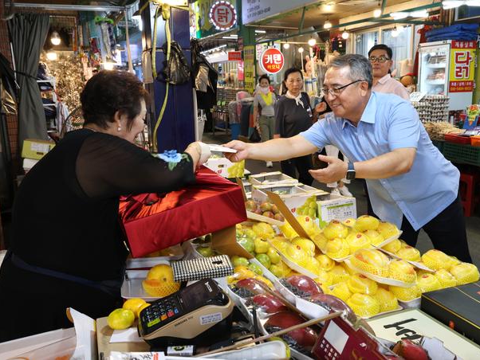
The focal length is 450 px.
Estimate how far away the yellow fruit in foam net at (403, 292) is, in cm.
186.9
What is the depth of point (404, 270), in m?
1.881
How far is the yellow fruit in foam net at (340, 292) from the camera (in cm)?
191.5
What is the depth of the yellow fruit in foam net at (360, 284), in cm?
189.6
